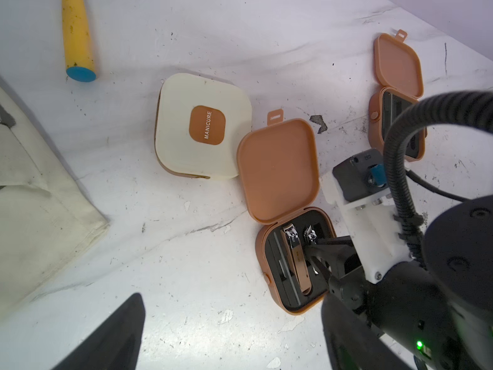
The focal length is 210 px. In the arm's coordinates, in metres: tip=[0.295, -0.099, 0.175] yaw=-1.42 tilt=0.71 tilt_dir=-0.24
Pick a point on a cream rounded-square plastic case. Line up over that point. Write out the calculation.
Cream rounded-square plastic case: pixel (204, 111)
Spot straight below the gripper: (192, 257)
Error right in the picture ~ 0.003 m
Error up in the picture ~ 0.153 m
Picture right, in the arm's axes = (cos(yaw), sin(yaw)) = (cos(-1.42), sin(-1.42)) = (0.150, -0.989)
Picture up, in the arm's axes = (-sin(yaw), cos(yaw)) = (0.989, 0.150)
Move = error right * picture right + error up * picture up = 0.003 * (0.150, -0.989) + 0.153 * (0.989, 0.150) = (0.152, 0.020) m
Target = tip + move = (0.295, -0.099) + (0.152, 0.020) = (0.447, -0.079) m
Distance to move = sqrt(0.152**2 + 0.020**2) = 0.153 m
Already lined up (within 0.02 m)? 0.153 >= 0.02, so no
